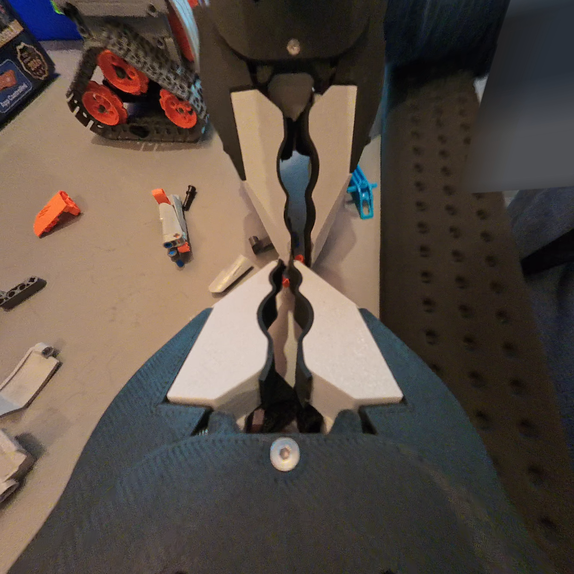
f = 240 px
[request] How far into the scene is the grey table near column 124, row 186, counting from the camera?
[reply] about 23.3 cm
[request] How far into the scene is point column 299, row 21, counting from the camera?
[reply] about 10.8 cm
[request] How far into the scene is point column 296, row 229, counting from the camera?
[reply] about 21.2 cm
